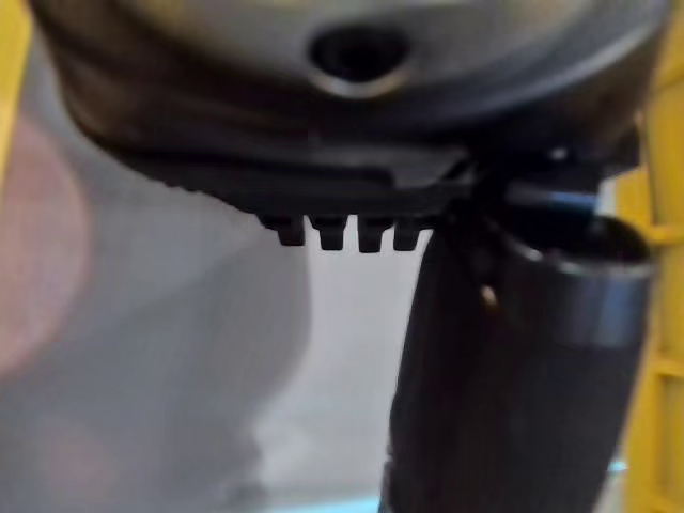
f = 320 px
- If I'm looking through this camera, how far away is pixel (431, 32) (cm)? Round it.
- 4 centimeters.
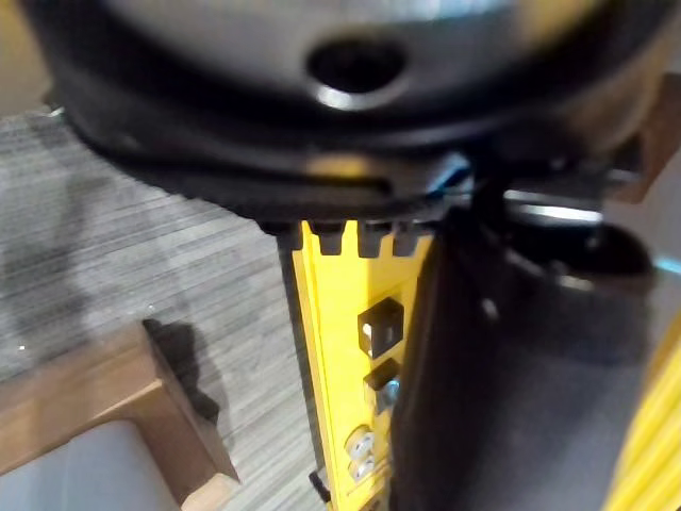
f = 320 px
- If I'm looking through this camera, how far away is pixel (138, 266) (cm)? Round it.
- 66 centimeters.
